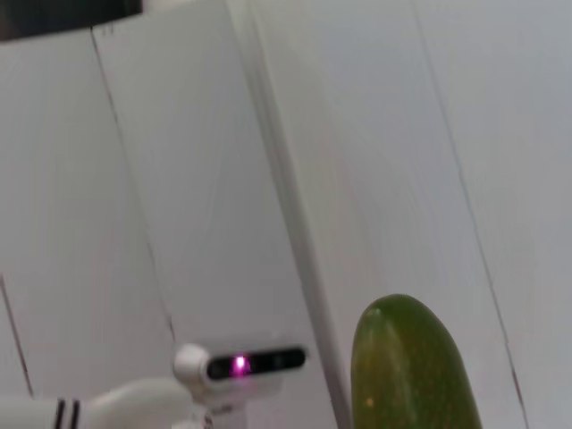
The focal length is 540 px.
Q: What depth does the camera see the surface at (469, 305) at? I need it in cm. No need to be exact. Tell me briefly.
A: About 67 cm from the camera.
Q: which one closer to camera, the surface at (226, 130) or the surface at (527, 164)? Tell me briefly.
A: Closer: the surface at (527, 164)
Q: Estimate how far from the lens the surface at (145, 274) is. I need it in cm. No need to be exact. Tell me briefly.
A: Roughly 124 cm from the viewpoint.
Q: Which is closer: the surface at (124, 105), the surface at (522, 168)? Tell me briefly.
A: The surface at (522, 168) is nearer.
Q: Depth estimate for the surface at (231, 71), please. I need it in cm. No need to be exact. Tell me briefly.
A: It's roughly 125 cm from the lens.
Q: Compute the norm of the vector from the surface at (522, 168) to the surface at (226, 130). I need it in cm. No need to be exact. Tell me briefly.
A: Best guess: 83 cm.
